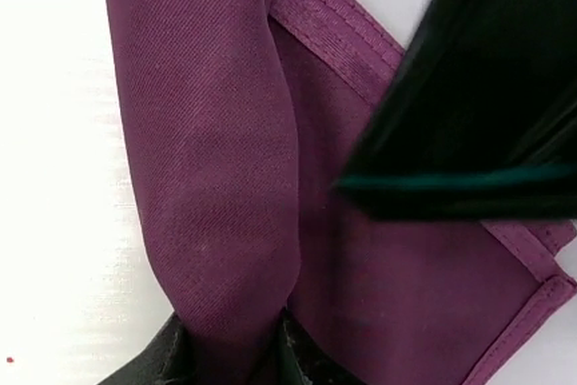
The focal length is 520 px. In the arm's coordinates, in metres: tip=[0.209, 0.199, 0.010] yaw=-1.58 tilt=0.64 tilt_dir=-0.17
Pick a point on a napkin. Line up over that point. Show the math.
Napkin: pixel (215, 171)
Where the gripper would land: (232, 325)
Error right in the picture ≈ -0.004 m
Error up in the picture ≈ 0.045 m
Picture right, in the arm's axes = (cos(yaw), sin(yaw)) = (cos(-1.58), sin(-1.58)) = (-0.009, -1.000)
Picture up, in the arm's axes = (-sin(yaw), cos(yaw)) = (1.000, -0.009)
Move = error right * picture right + error up * picture up = -0.004 * (-0.009, -1.000) + 0.045 * (1.000, -0.009) = (0.045, 0.004) m
Target = tip + move = (0.209, 0.199) + (0.045, 0.004) = (0.254, 0.203) m
Distance to move = sqrt(0.045^2 + 0.004^2) = 0.045 m
Lined up before the move (within 0.02 m)? 0.045 >= 0.02, so no
